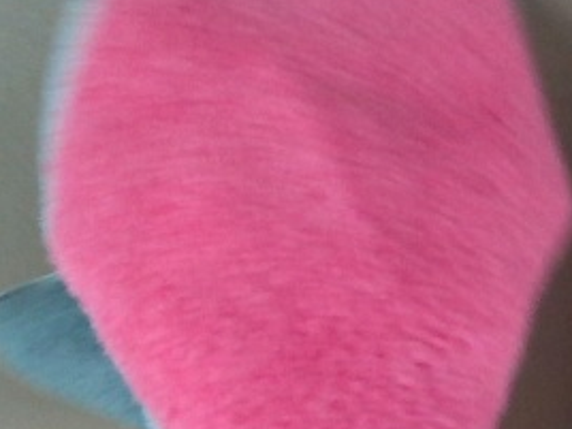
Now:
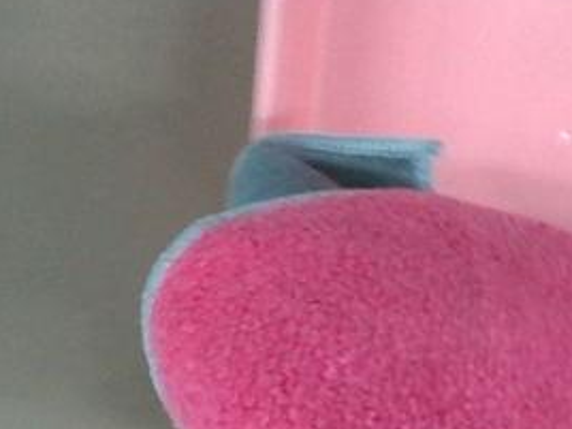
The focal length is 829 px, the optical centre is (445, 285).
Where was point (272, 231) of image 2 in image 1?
moved
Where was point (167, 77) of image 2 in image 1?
out of view
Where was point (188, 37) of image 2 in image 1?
out of view
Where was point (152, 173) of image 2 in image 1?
out of view
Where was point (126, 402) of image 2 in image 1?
out of view
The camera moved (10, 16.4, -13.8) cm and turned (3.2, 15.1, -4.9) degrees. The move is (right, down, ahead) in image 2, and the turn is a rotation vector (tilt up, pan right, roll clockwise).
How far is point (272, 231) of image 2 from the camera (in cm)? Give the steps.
Same point in image 1: it moved, so can't triangulate
Depth by eye ≈ 15.3 cm
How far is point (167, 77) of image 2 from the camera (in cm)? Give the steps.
Same point in image 1: out of view, so can't triangulate
Depth by eye ≈ 35.8 cm
